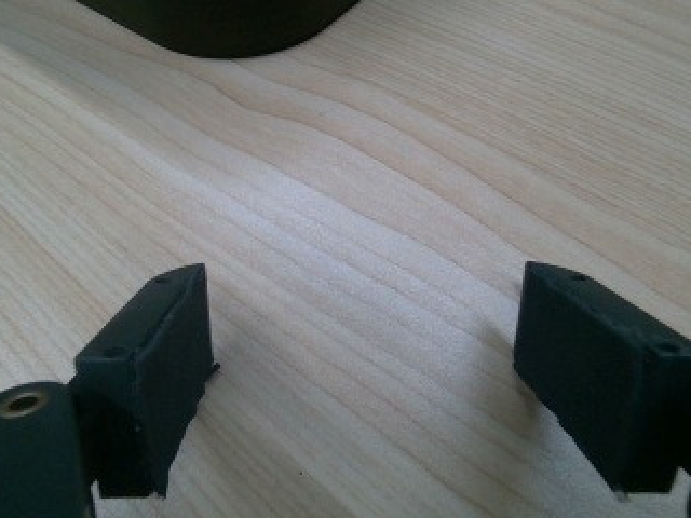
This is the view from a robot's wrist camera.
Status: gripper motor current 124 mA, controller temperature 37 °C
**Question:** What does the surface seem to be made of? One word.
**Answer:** Wood

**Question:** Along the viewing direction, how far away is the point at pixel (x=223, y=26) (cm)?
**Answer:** roughly 14.5 centimetres

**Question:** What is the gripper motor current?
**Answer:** The gripper motor current is 124 mA.

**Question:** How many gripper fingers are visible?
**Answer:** Two fingers

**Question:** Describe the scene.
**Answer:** Two black gripper fingers are open above a pale surface with a wavy wood grain. The area between them is empty. Part of a dark, rounded object is visible at the top left.

